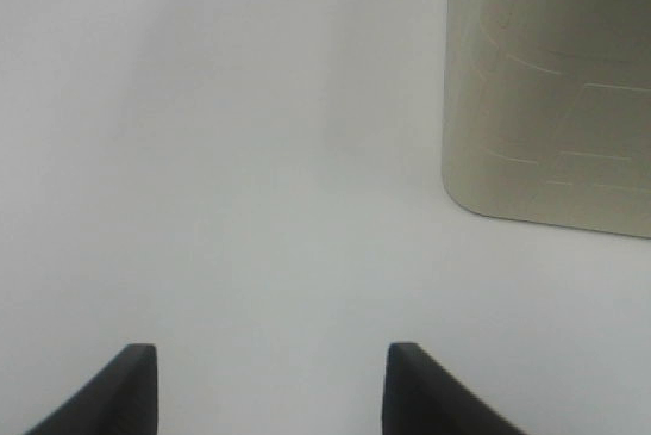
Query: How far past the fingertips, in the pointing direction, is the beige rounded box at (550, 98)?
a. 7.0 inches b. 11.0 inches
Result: a.
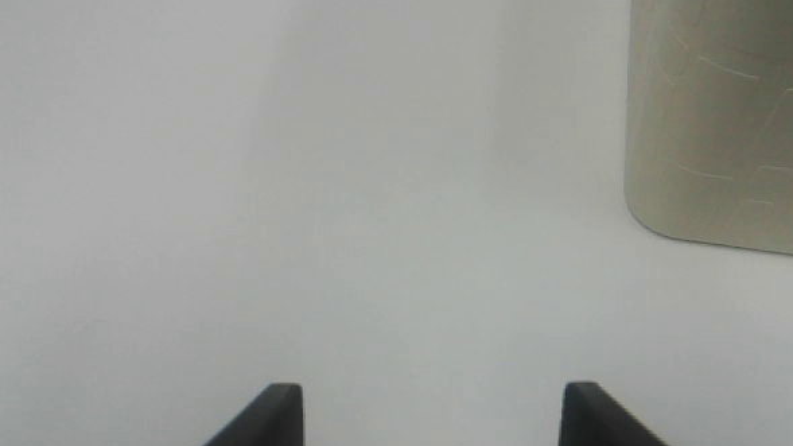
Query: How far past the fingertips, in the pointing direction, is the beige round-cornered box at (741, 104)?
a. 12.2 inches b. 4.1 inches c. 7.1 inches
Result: c.
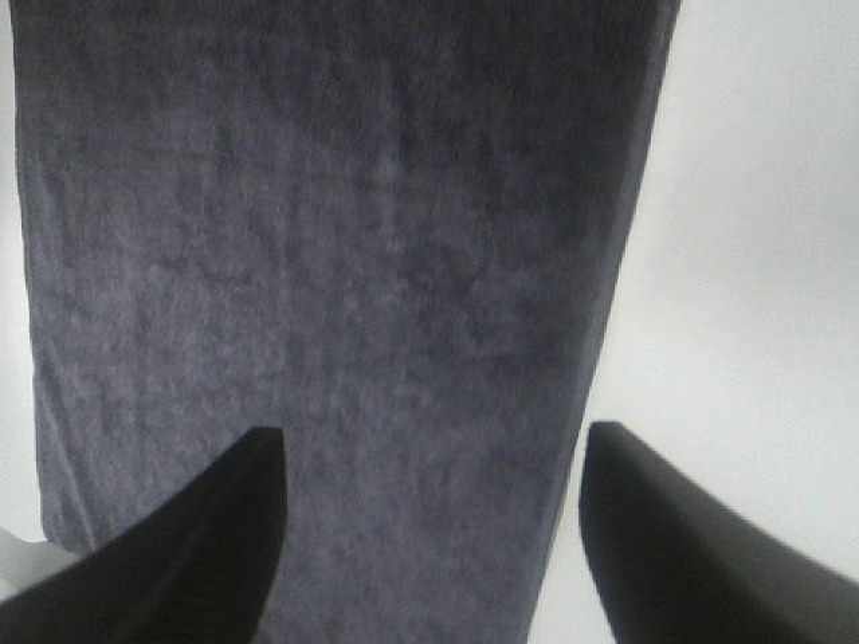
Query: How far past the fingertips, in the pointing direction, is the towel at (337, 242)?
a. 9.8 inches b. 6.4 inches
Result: b.
